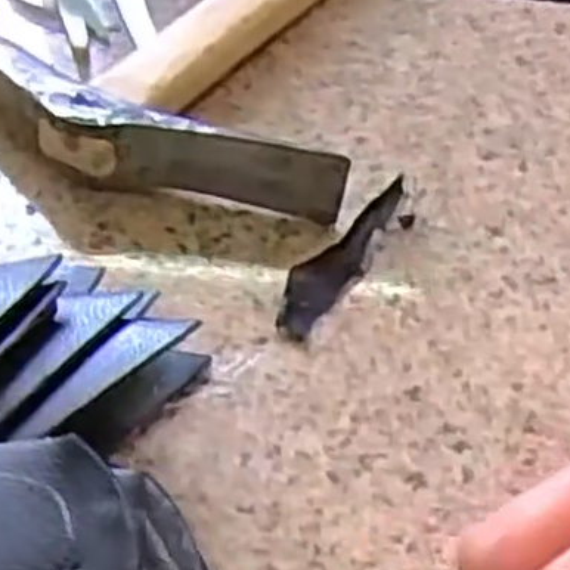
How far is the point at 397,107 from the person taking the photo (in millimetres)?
346

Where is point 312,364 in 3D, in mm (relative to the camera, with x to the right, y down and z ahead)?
(7, 20, 268)

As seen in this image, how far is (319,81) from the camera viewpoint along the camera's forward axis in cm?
35.3

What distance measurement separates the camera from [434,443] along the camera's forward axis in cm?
25.6

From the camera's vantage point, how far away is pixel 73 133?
28.7 centimetres

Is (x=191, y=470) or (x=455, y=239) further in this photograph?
(x=455, y=239)

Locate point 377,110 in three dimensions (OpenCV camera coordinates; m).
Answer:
(0.030, -0.058, 0.344)

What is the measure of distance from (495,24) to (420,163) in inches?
3.51

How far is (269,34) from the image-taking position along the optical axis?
1.154 feet

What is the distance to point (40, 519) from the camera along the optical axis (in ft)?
0.583

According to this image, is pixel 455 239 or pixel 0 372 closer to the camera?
pixel 0 372

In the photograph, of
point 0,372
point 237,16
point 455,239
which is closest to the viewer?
point 0,372

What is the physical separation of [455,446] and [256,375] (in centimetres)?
5.2

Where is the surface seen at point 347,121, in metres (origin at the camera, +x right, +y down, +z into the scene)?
(0.020, -0.053, 0.339)

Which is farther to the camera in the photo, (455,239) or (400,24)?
(400,24)

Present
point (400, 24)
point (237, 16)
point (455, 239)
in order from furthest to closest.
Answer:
point (400, 24) → point (237, 16) → point (455, 239)

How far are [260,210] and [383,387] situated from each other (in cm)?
6.9

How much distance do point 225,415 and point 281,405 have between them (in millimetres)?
15

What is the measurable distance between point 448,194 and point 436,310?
0.050 meters

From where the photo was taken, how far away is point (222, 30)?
1.091ft

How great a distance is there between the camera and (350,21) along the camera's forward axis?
1.242 ft

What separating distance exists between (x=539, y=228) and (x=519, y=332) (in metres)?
0.043

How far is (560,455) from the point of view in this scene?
257mm
